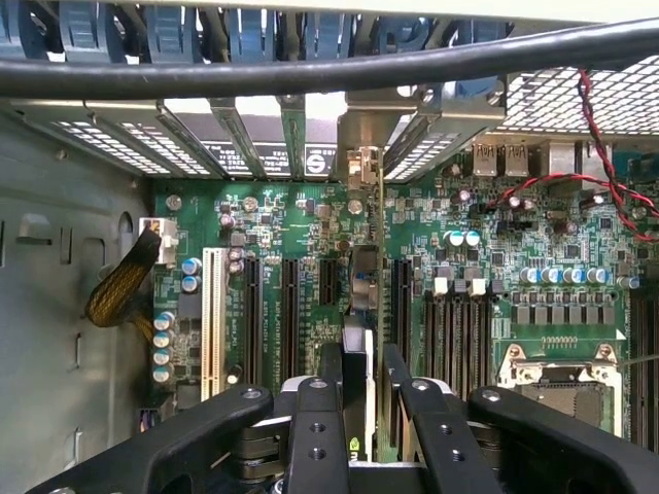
Q: So how far away from us is point (597, 42) in this picture?
A: 0.082 m B: 0.118 m
A: A
Q: Estimate how far the motherboard at (484, 257) lies from point (143, 406) in the physical scene.
A: 0.407 m B: 0.204 m
A: B
Q: Determine whether the motherboard at (484, 257) is positioned farther from the camera than point (499, 84).
A: No B: Yes
A: B
